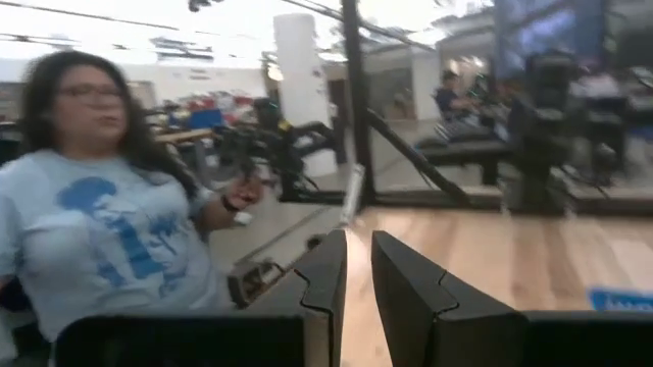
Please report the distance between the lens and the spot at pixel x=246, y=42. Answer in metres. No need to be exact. Around 4.48 m.
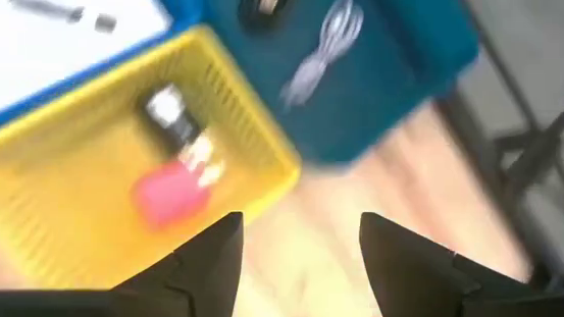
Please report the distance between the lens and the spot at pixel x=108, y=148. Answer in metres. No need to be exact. Around 0.23 m.
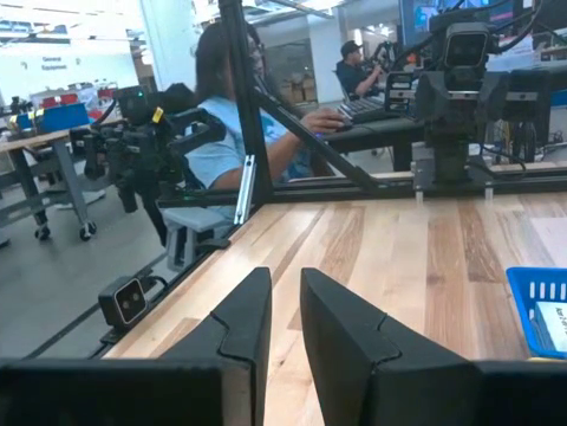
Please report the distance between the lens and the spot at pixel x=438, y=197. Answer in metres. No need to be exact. Around 0.71 m.
